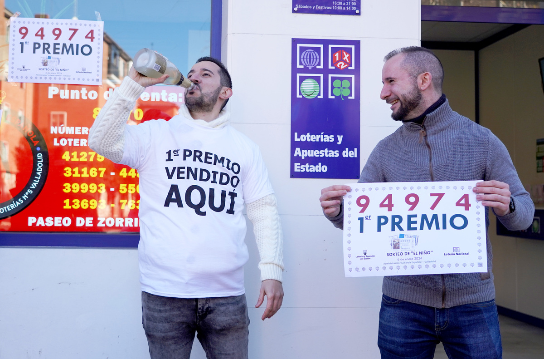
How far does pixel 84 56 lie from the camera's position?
3105mm

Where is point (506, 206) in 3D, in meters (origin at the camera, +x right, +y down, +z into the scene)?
(0.85, 0.10, 1.72)

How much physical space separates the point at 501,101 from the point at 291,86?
4165 mm

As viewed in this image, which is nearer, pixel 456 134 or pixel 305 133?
pixel 456 134

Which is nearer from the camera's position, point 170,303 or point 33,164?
point 170,303

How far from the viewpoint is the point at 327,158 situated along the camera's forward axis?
302 centimetres

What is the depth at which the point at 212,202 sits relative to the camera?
2119 mm

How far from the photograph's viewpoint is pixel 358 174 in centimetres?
304

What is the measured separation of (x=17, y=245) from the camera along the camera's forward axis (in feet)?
9.77

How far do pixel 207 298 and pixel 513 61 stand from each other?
17.5 feet

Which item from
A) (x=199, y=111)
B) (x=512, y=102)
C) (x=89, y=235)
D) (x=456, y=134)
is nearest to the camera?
(x=456, y=134)

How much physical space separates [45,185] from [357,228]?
83.9 inches

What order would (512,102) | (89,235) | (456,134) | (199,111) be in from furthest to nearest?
(512,102) → (89,235) → (199,111) → (456,134)

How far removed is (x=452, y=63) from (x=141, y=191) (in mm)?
5613

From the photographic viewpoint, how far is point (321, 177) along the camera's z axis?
3020 millimetres

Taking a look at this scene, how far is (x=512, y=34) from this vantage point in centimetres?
586

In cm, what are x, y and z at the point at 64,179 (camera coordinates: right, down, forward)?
(-134, 0, 306)

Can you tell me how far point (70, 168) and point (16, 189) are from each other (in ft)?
1.22

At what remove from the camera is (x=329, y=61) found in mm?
3057

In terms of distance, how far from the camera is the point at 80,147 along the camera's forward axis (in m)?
3.08

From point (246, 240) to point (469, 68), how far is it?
5.03m

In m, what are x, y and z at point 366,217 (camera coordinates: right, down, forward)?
(0.38, 0.15, 1.92)

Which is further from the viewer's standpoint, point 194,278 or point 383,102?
point 383,102
